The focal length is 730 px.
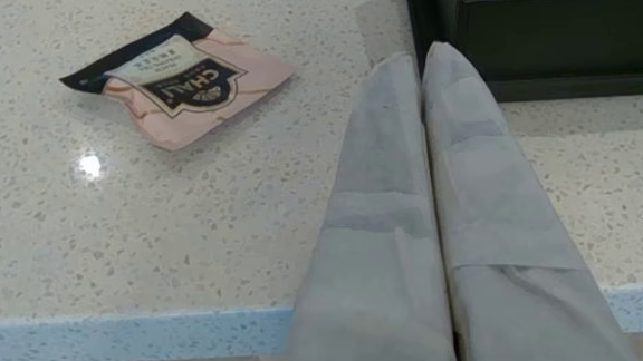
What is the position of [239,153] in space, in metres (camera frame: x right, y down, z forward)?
(-0.041, -0.014, 0.359)

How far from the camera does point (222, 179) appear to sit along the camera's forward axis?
0.349 metres

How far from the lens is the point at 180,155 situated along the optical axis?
36.0 centimetres

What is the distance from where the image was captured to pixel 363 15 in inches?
16.70

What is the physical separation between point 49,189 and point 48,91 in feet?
0.231

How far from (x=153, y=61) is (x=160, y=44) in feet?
0.062

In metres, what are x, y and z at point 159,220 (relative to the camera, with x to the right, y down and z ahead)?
(-0.074, 0.017, 0.336)

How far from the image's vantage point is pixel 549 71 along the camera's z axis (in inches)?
14.08

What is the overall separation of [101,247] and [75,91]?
10.7 cm

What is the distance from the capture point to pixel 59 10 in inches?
17.33

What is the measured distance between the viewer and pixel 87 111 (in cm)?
38.3

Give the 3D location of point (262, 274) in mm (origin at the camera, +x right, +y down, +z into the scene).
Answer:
(-25, 39, 315)

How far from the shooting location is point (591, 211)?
1.066 ft

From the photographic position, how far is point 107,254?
32.7cm

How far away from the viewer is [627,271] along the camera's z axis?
0.998 ft
